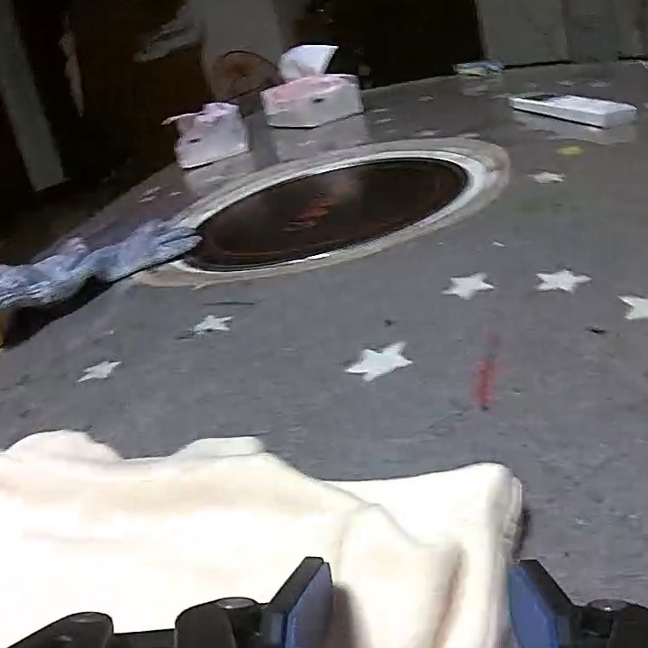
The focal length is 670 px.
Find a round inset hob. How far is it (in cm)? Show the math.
Position in the image: (306, 217)
Endpoints: (200, 244), (466, 175)
Size in pixels = √((466 - 200)² + (244 - 175)²) = 275 px
Physical size ≈ 22.0 cm
Depth = focal length · physical size / size in pixels = 670 · 22.0 / 275 = 53.6 cm
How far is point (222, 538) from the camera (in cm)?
18.8
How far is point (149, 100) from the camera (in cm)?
343.7
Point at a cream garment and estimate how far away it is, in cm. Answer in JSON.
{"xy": [41, 530], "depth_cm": 20.8}
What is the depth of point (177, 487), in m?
0.203
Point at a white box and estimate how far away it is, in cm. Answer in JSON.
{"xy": [306, 103], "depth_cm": 78.5}
